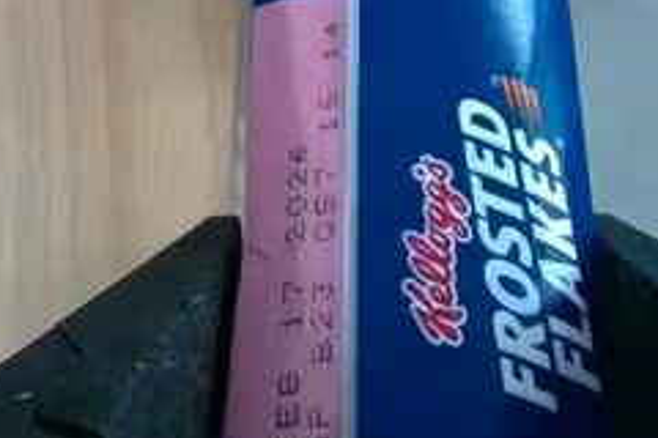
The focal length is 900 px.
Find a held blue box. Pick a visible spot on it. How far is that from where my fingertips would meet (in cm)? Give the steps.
Where the fingertips would meet: at (439, 257), depth ≈ 10.9 cm
Held blue box: at (434, 422), depth ≈ 8.3 cm
Forward = object depth − fingertip depth = 8.3 − 10.9 = -2.6 cm
Right of the fingertips ≈ -0.3 cm
Down from the fingertips ≈ 1.1 cm
Total distance = √(forward² + right² + down²) = √((-2.6)² + (-0.3)² + 1.1²) = 2.8 cm
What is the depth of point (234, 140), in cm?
23.6
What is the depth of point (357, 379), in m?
0.084
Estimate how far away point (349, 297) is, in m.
0.087
